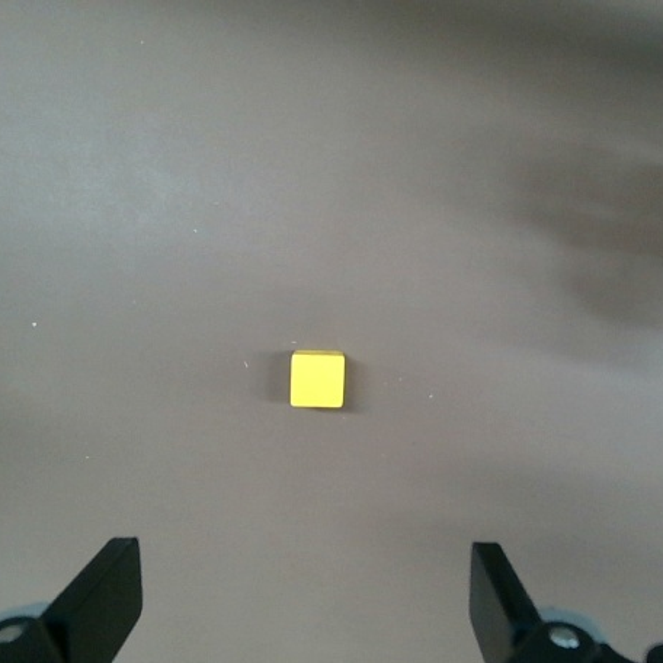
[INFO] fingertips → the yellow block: 366 millimeters.
